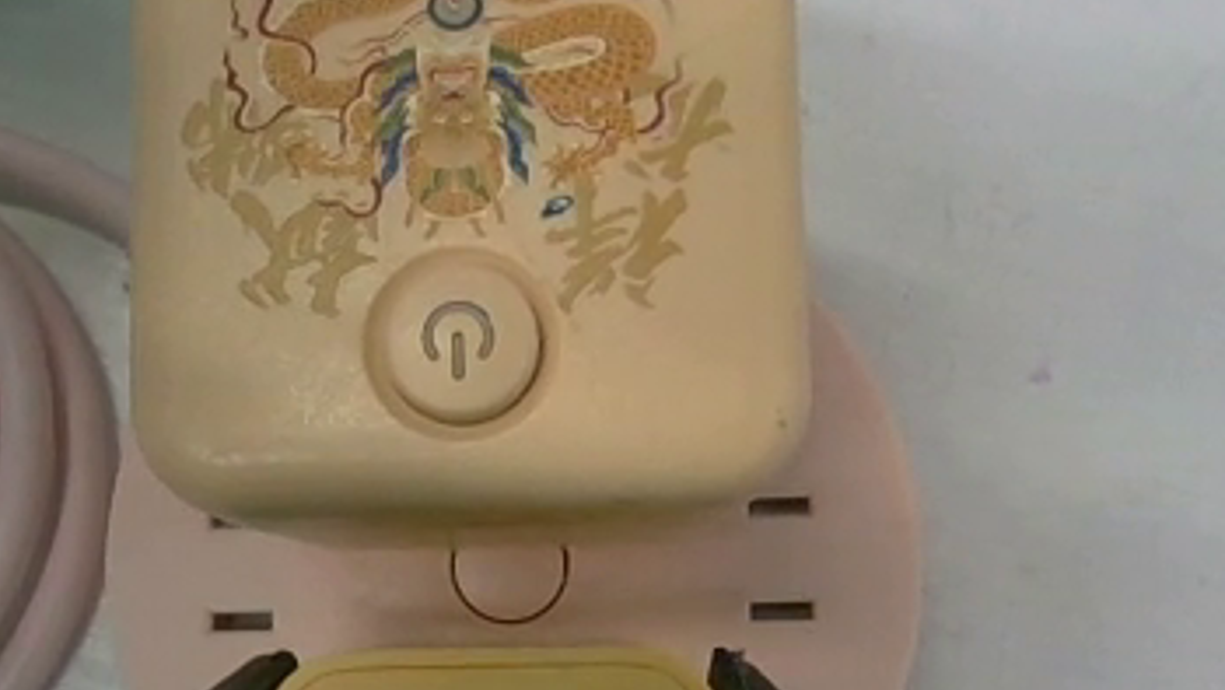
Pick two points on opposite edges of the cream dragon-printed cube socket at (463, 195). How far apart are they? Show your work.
Actual span ≈ 5.0 cm
Edges: (139, 210), (800, 181)
Apparent span = √((800 - 139)² + (210 - 181)²) = 662 px
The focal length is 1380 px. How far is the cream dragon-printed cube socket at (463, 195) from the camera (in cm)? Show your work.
Depth = focal length · actual span / apparent span = 1380 · 5.0 / 662 = 10.4 cm
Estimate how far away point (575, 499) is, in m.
0.103
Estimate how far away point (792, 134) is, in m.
0.103
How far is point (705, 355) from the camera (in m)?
0.101
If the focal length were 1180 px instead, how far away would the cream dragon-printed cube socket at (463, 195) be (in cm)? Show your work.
Depth = focal length · actual span / apparent span = 1180 · 5.0 / 662 = 8.9 cm
